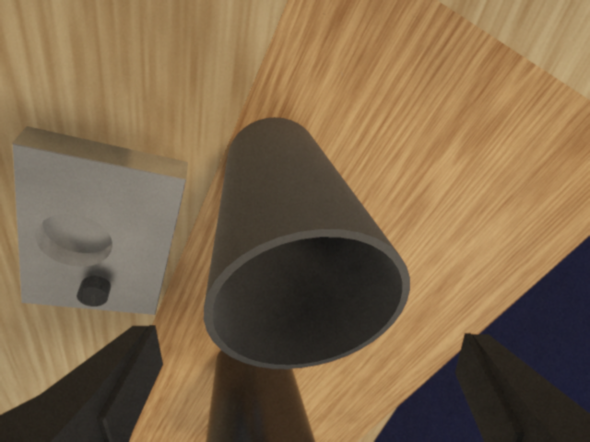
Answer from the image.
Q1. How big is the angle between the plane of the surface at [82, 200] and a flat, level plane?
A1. 0°

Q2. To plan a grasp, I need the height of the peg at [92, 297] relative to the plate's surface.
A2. 0.9 centimetres

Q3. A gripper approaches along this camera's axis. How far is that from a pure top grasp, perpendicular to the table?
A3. 39°

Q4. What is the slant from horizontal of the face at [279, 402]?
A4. 83°

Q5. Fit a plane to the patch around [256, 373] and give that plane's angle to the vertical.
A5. 7°

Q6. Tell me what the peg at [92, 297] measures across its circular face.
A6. 1.7 centimetres

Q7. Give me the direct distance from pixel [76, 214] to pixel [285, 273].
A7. 11.6 centimetres

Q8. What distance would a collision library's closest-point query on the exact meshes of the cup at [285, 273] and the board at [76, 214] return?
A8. 2.0 centimetres

